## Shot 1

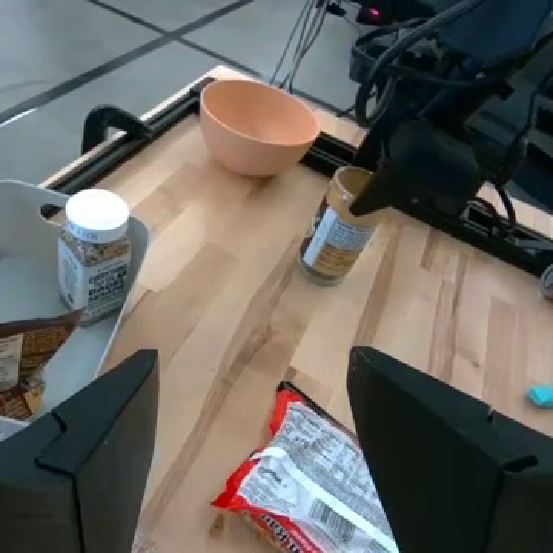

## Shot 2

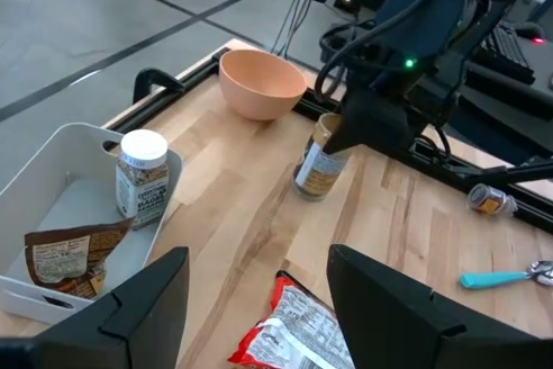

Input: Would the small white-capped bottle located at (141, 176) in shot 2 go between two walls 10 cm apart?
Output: yes
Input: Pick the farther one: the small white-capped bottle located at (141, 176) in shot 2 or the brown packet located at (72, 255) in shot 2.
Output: the small white-capped bottle
